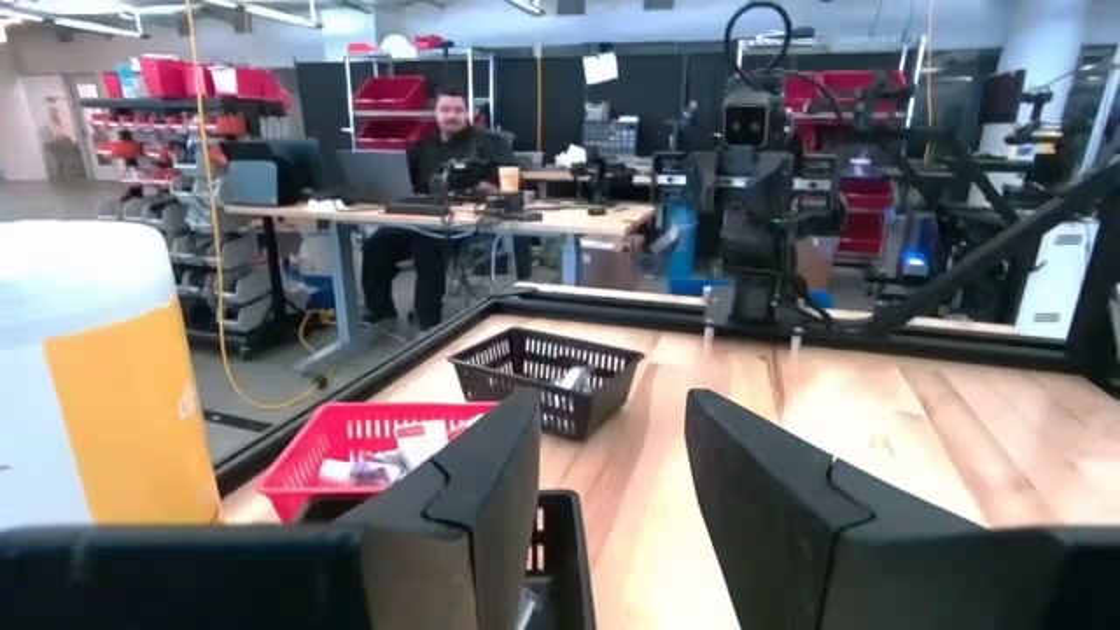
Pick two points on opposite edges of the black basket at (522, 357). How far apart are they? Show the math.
Real size ≈ 16.0 cm
Edges: (454, 364), (626, 399)
Size in the image = √((626 - 454)² + (399 - 364)²) = 176 px
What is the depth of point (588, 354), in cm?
57.2
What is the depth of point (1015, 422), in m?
0.530
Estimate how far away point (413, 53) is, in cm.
464.6
